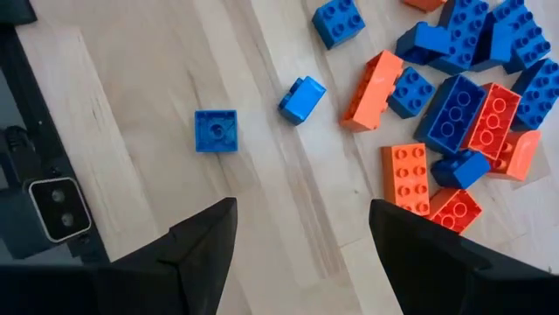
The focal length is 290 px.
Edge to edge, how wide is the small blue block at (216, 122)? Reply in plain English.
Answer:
Around 1.2 inches, I'd say.
